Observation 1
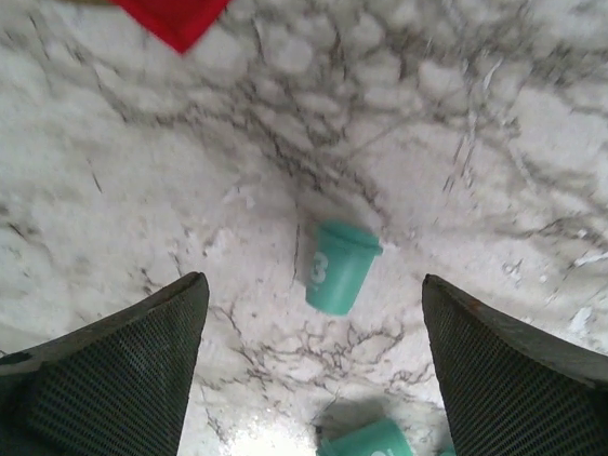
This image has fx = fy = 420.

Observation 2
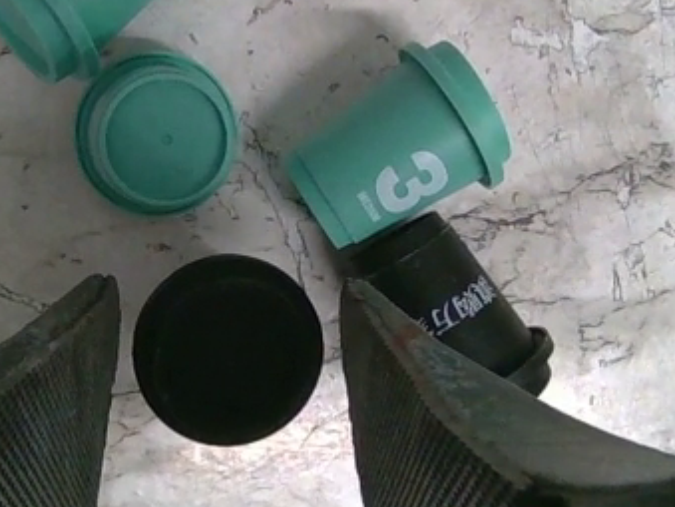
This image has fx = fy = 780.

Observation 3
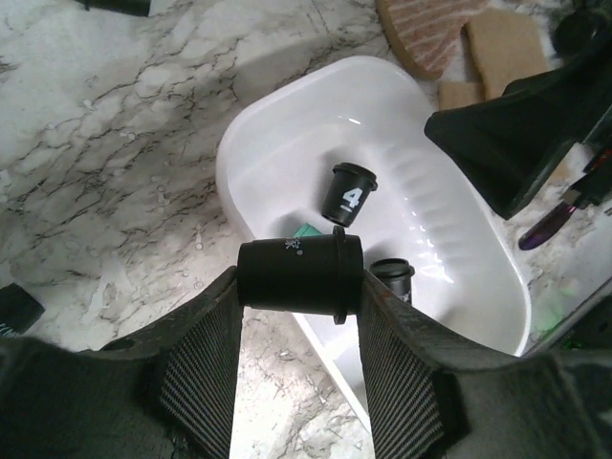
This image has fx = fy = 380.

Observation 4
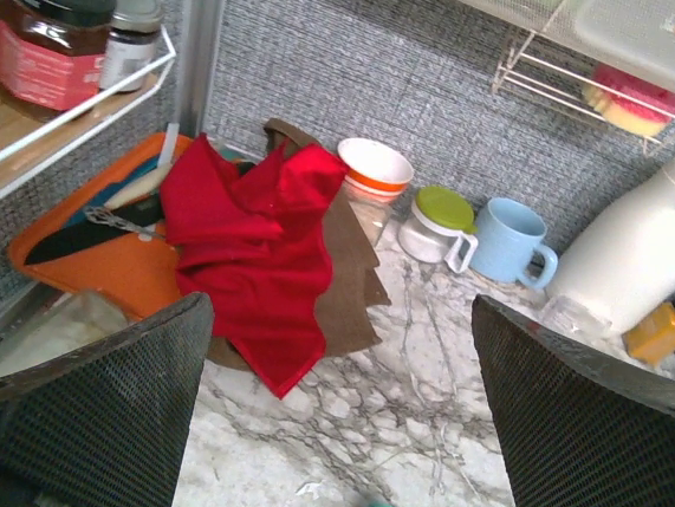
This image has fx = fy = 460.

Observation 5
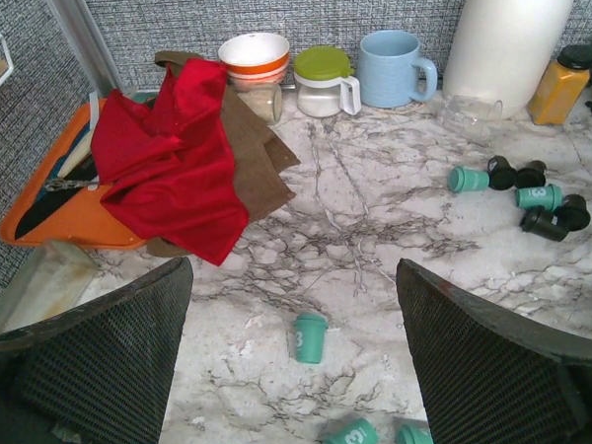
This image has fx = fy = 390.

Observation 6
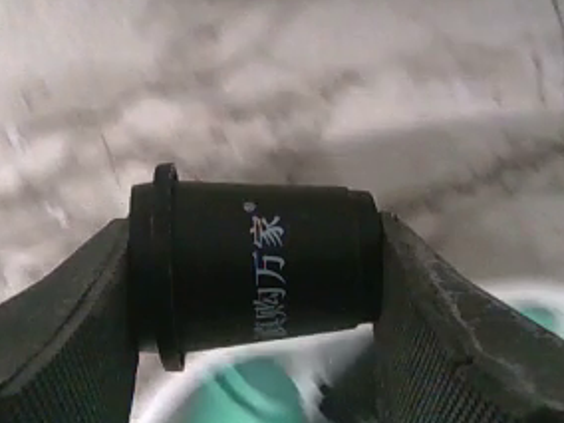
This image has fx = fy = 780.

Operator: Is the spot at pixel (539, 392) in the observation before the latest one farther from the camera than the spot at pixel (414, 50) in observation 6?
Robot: No.
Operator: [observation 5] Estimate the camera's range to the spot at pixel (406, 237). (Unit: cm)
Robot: 47.2 cm.
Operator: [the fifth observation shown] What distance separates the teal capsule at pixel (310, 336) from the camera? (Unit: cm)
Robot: 37.4 cm.
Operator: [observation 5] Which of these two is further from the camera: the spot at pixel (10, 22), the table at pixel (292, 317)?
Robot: The spot at pixel (10, 22).
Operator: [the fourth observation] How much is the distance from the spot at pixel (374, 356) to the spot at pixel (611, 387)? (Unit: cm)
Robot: 44.7 cm.
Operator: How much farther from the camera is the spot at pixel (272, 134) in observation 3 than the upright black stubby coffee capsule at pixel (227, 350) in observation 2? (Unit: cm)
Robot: 13.4 cm.
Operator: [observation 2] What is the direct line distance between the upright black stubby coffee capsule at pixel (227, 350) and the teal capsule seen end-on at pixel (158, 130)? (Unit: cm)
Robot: 4.2 cm.
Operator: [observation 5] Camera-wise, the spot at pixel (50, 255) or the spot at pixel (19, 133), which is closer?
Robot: The spot at pixel (50, 255).
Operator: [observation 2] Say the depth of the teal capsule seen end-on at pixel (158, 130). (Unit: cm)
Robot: 13.6 cm.
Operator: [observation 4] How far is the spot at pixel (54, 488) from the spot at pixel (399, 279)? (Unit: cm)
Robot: 55.4 cm.
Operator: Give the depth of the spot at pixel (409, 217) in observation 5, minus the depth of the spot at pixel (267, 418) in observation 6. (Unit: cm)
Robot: 24.4 cm.
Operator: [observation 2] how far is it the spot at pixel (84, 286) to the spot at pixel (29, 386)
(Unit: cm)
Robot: 4.4 cm.
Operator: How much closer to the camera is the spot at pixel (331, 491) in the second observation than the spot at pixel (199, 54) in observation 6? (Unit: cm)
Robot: 7.3 cm.
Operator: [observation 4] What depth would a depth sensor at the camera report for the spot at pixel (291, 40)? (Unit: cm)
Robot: 64.6 cm.
